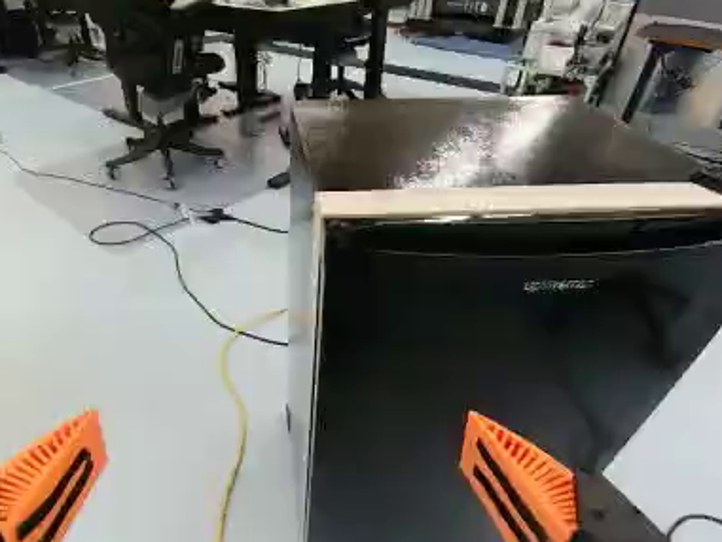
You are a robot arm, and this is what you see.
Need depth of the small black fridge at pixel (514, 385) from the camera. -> 1.9 feet.
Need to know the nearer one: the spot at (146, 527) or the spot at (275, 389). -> The spot at (146, 527).
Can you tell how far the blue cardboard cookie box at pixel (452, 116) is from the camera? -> Not in view.
